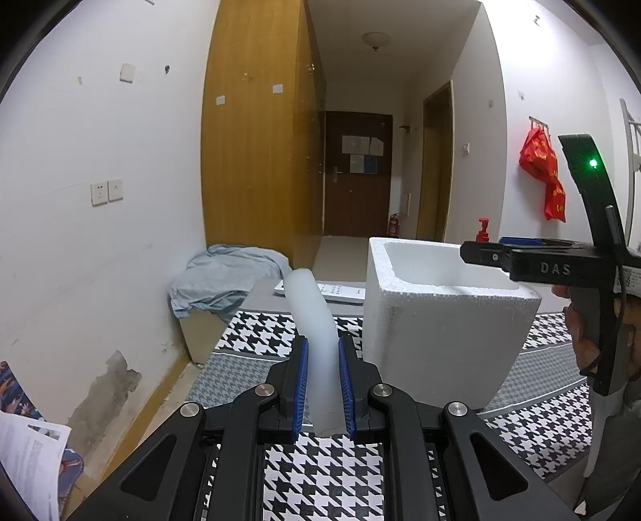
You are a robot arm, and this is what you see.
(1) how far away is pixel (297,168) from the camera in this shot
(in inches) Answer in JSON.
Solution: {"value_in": 57.4}
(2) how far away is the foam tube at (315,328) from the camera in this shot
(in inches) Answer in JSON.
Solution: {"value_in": 5.1}
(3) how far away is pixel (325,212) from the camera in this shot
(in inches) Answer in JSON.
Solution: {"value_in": 152.1}
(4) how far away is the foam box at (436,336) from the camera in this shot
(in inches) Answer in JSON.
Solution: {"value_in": 7.7}
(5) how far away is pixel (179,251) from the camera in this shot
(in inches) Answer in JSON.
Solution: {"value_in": 47.0}
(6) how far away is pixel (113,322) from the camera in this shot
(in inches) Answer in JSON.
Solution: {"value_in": 28.3}
